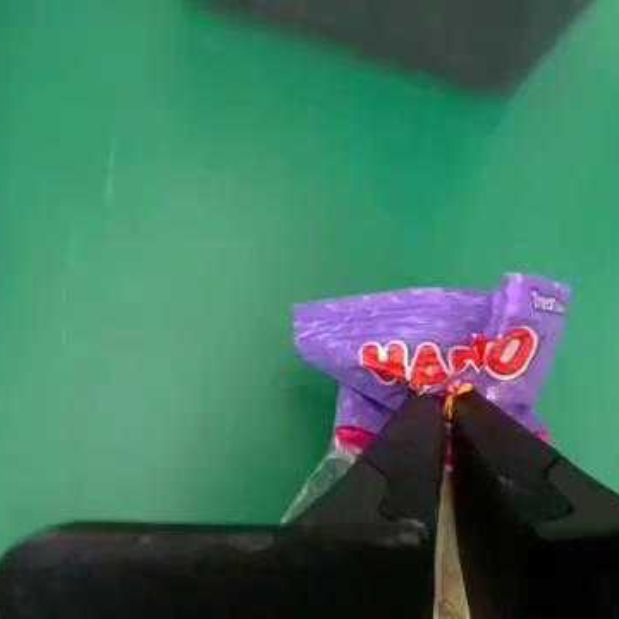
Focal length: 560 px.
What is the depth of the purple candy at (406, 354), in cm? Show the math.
True size ≈ 5.1 cm
Edge pixels: (301, 355), (552, 353)
Apparent size = √((552 − 301)² + (355 − 353)²) = 251 px
Depth = focal length × true size ÷ apparent size = 560 × 5.1 ÷ 251 = 11.4 cm
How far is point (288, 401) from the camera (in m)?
0.14
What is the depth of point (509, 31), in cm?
19.5
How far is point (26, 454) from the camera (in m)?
0.12
